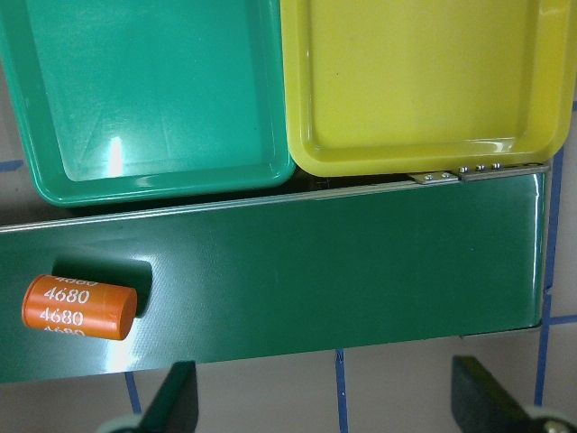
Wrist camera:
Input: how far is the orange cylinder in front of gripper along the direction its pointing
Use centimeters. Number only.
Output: 19.0
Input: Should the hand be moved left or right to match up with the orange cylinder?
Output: left
